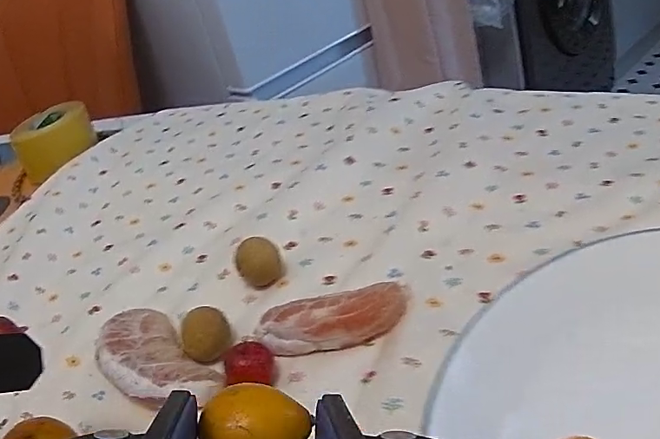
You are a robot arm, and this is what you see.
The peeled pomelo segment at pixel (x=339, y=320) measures 2.5 cm across.
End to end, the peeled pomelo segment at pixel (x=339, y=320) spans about 7.2 cm.
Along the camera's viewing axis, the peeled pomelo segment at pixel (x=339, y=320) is 28.9 cm out.
